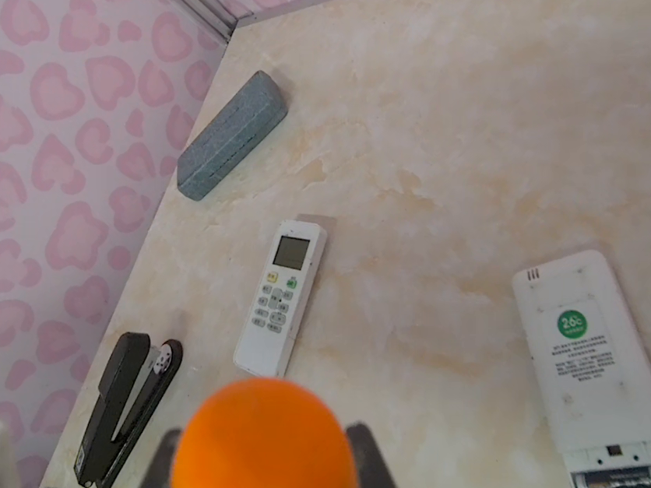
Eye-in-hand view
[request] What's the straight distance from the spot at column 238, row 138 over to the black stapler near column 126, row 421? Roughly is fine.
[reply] 12 in
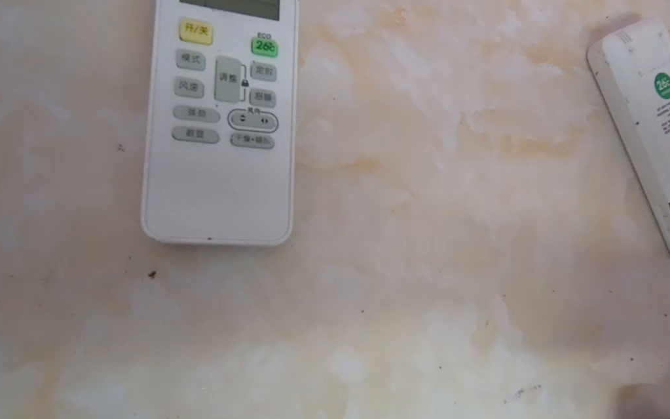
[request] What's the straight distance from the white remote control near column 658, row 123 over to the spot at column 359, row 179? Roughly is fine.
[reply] 7 in
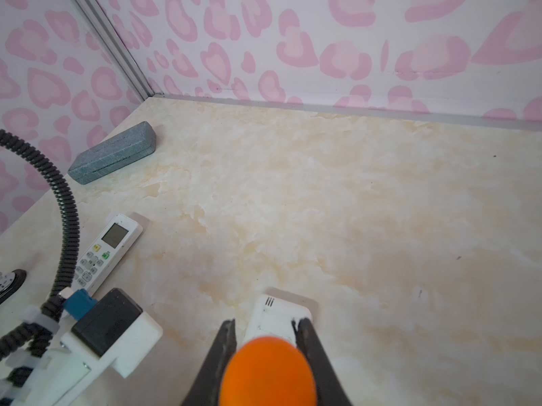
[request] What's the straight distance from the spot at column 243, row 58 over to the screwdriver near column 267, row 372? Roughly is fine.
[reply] 18 in
